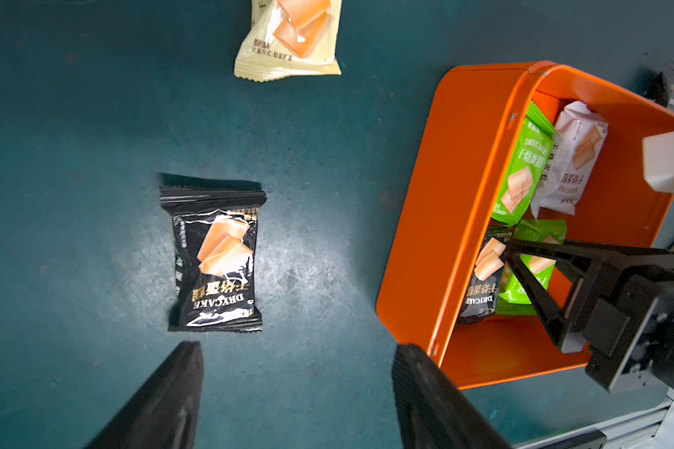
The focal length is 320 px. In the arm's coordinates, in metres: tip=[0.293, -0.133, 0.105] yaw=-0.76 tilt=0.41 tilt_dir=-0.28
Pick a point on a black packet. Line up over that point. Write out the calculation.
Black packet: at (215, 215)
Going straight down, the gripper lands at: (246, 247)
Error right in the picture ~ -0.014 m
Error up in the picture ~ 0.018 m
Picture right, in the arm's axes = (cos(yaw), sin(yaw)) = (cos(-0.76), sin(-0.76)) = (0.725, -0.689)
Picture up, in the arm's axes = (-sin(yaw), cos(yaw)) = (0.689, 0.725)
Move = error right * picture right + error up * picture up = -0.014 * (0.725, -0.689) + 0.018 * (0.689, 0.725) = (0.002, 0.023) m
Target = tip + move = (0.293, -0.133) + (0.002, 0.023) = (0.295, -0.110) m
Distance to move = sqrt(0.002**2 + 0.023**2) = 0.023 m
Already lined up (within 0.02 m)? 0.023 >= 0.02, so no
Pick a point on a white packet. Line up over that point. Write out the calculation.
White packet: at (580, 126)
Going straight down, the gripper lands at: (246, 247)
Error right in the picture ~ 0.245 m
Error up in the picture ~ 0.049 m
Picture right, in the arm's axes = (cos(yaw), sin(yaw)) = (cos(-0.76), sin(-0.76)) = (0.725, -0.689)
Picture up, in the arm's axes = (-sin(yaw), cos(yaw)) = (0.689, 0.725)
Move = error right * picture right + error up * picture up = 0.245 * (0.725, -0.689) + 0.049 * (0.689, 0.725) = (0.211, -0.133) m
Target = tip + move = (0.293, -0.133) + (0.211, -0.133) = (0.504, -0.266) m
Distance to move = sqrt(0.211**2 + (-0.133)**2) = 0.249 m
Already lined up (within 0.02 m)? 0.249 >= 0.02, so no
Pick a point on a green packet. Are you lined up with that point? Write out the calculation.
Green packet: at (533, 143)
Going straight down, the gripper lands at: (246, 247)
Error right in the picture ~ 0.204 m
Error up in the picture ~ 0.039 m
Picture right, in the arm's axes = (cos(yaw), sin(yaw)) = (cos(-0.76), sin(-0.76)) = (0.725, -0.689)
Picture up, in the arm's axes = (-sin(yaw), cos(yaw)) = (0.689, 0.725)
Move = error right * picture right + error up * picture up = 0.204 * (0.725, -0.689) + 0.039 * (0.689, 0.725) = (0.175, -0.112) m
Target = tip + move = (0.293, -0.133) + (0.175, -0.112) = (0.468, -0.245) m
Distance to move = sqrt(0.175**2 + (-0.112)**2) = 0.208 m
Lined up (within 0.02 m)? 0.208 >= 0.02, so no
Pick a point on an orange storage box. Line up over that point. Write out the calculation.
Orange storage box: at (499, 350)
Going straight down, the gripper lands at: (246, 247)
Error right in the picture ~ 0.181 m
Error up in the picture ~ -0.104 m
Picture right, in the arm's axes = (cos(yaw), sin(yaw)) = (cos(-0.76), sin(-0.76)) = (0.725, -0.689)
Picture up, in the arm's axes = (-sin(yaw), cos(yaw)) = (0.689, 0.725)
Move = error right * picture right + error up * picture up = 0.181 * (0.725, -0.689) + (-0.104) * (0.689, 0.725) = (0.060, -0.200) m
Target = tip + move = (0.293, -0.133) + (0.060, -0.200) = (0.353, -0.333) m
Distance to move = sqrt(0.060**2 + (-0.200)**2) = 0.209 m
Already lined up (within 0.02 m)? 0.209 >= 0.02, so no
